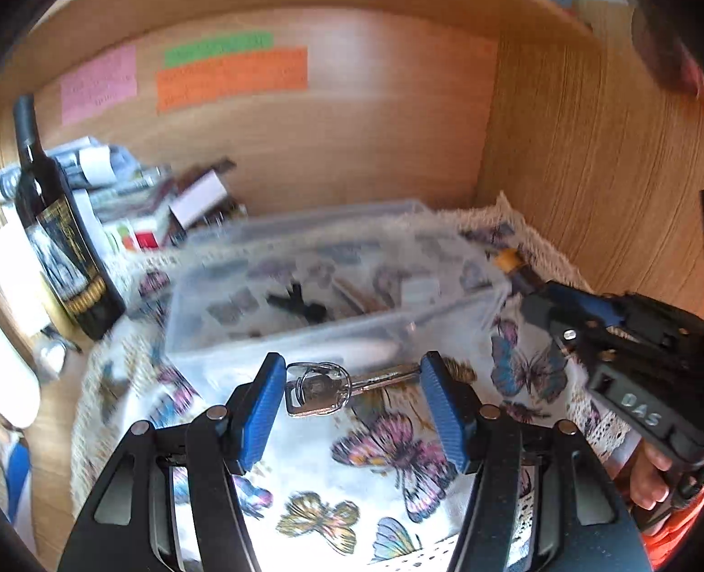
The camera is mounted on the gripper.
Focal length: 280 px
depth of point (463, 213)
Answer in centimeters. 41.4 cm
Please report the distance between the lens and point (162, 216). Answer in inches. 10.5 in
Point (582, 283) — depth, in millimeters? 284 mm
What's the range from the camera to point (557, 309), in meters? 0.120 m
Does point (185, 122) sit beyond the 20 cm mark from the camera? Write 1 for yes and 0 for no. 1
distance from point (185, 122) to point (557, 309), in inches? 17.1 in
